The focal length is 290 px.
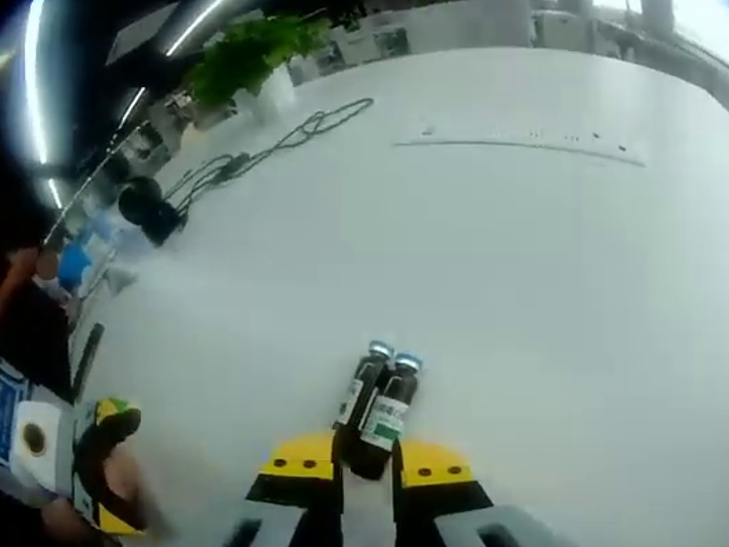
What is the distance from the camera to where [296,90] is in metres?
0.835

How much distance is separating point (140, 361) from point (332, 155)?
1.189ft

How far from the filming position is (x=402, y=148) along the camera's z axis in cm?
30.9

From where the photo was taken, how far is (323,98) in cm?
60.0

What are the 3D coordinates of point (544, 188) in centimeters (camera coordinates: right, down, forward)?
(14.6, -7.2, 20.0)

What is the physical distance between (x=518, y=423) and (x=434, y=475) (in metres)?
0.074

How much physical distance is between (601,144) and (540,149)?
0.078 meters

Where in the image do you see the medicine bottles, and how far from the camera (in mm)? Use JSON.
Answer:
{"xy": [380, 408], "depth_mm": 135}

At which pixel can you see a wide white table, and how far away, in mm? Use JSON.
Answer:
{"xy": [569, 245], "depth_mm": 163}

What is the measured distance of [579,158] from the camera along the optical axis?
8.15 inches

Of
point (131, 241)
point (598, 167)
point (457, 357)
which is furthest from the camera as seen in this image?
point (131, 241)

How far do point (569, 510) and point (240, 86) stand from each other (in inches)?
33.07

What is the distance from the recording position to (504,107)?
30.5cm

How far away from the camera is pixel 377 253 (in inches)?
8.72

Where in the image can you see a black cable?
(289,141)

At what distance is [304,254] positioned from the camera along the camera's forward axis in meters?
0.254

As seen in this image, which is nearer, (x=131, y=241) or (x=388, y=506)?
(x=388, y=506)

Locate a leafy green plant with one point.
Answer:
[249,53]

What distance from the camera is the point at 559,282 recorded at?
151 millimetres

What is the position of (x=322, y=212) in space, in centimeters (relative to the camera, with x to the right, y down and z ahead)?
(-4.2, -6.1, 28.5)

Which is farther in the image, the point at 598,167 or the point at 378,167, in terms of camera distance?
the point at 378,167
